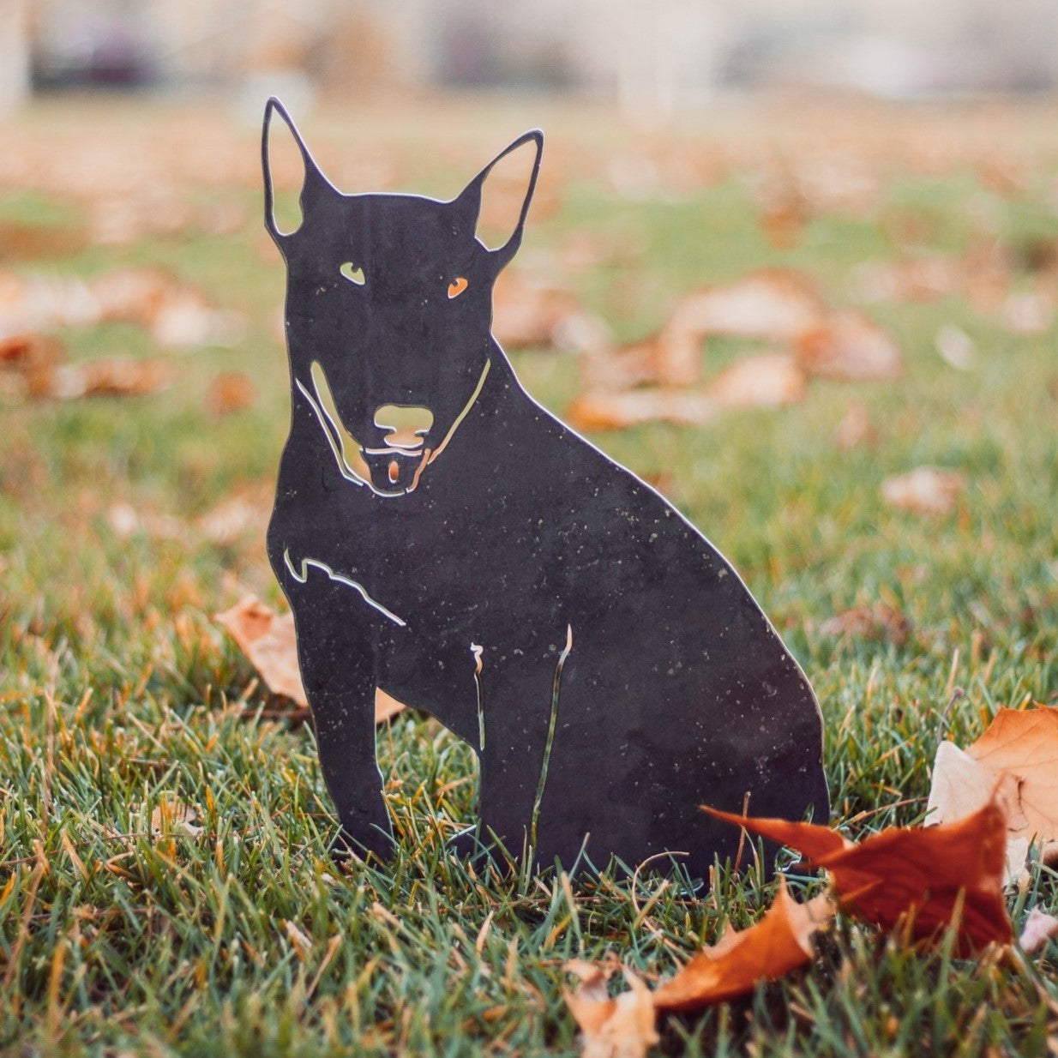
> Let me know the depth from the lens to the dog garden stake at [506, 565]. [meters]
Looks like 0.700m.
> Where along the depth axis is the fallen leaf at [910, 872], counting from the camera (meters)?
Approximately 0.638m.
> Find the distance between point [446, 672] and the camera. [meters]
Depth: 0.707m.
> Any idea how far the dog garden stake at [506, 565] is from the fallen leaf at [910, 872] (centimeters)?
The distance is about 18.6cm.
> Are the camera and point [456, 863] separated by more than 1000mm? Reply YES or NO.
NO
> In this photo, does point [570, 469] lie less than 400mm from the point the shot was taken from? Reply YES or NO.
NO
